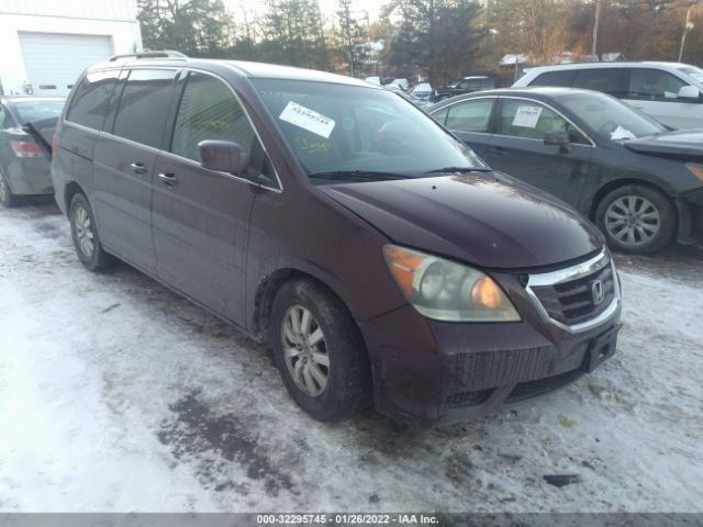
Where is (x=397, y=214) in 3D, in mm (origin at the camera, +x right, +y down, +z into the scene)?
(212, -227, 2477)

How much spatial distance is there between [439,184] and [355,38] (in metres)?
61.1

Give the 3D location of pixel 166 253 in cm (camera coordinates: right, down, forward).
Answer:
(-126, -7, 362)

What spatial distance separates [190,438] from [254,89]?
1938 millimetres

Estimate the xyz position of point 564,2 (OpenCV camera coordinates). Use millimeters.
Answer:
(18091, -22205, 45406)

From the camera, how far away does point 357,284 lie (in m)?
2.34

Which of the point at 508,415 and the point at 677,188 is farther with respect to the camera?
the point at 677,188

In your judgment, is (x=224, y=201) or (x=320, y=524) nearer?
(x=320, y=524)

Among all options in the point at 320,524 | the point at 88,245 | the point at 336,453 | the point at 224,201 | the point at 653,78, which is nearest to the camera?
the point at 320,524

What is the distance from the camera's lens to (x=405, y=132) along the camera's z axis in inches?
140

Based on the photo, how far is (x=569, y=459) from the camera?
2.50 metres

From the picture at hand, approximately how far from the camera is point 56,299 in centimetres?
427

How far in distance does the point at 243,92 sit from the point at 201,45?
4179 centimetres

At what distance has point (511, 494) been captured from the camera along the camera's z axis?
7.52ft

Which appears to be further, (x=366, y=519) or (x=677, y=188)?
(x=677, y=188)

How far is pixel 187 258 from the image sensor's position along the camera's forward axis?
11.2 ft

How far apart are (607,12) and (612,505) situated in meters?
49.0

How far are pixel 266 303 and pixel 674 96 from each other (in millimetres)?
8455

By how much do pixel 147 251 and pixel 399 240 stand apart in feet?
7.44

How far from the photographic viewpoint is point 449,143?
3.71 meters

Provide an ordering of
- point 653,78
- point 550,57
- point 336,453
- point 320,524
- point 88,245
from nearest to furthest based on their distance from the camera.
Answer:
1. point 320,524
2. point 336,453
3. point 88,245
4. point 653,78
5. point 550,57

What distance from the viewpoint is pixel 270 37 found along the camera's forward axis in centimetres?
4753

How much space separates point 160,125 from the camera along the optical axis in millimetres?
3645
